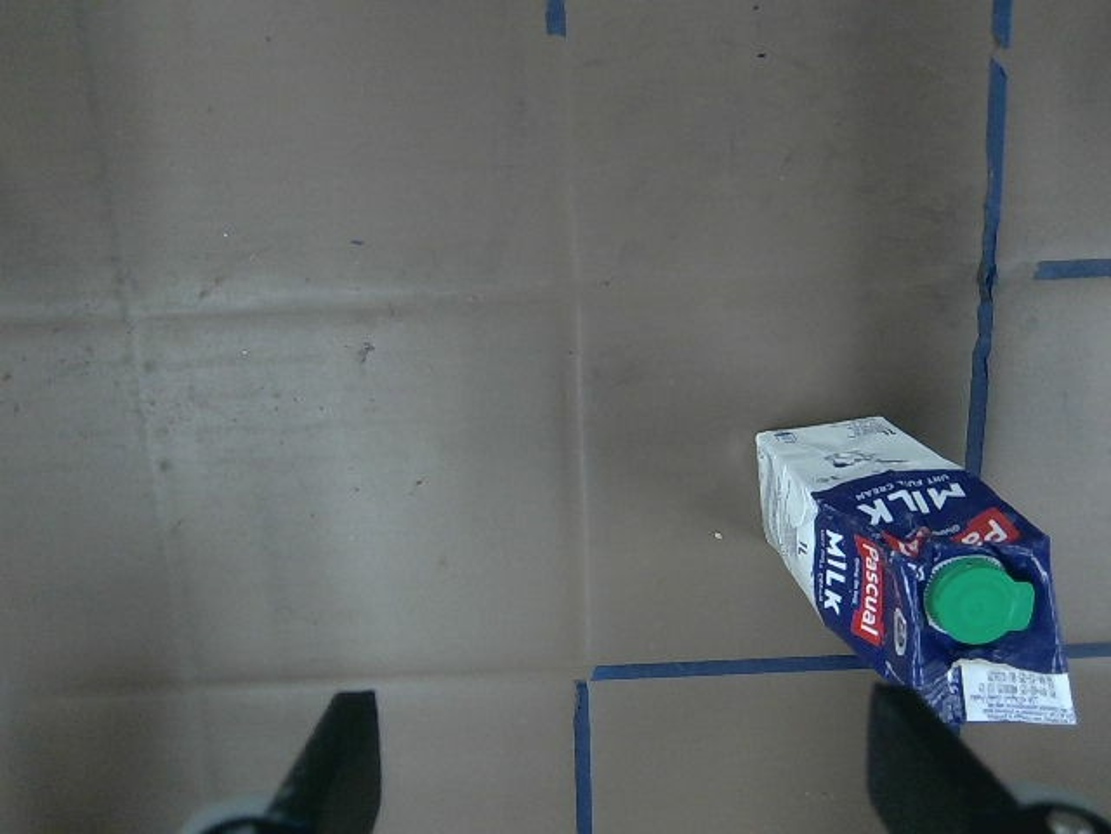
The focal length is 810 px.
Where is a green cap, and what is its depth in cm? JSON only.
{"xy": [974, 600], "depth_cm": 29.1}
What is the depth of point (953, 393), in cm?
46.3
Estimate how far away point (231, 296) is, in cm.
44.8
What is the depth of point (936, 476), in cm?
35.1
